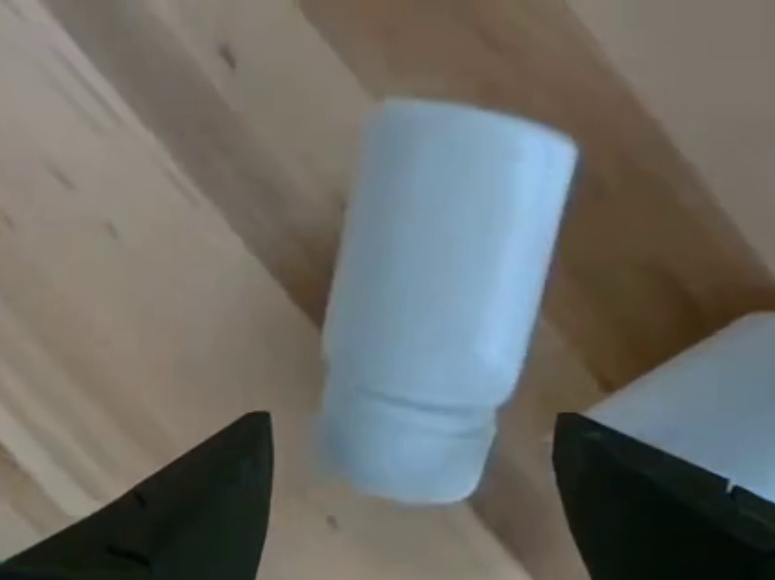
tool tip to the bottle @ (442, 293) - 2.6 centimetres
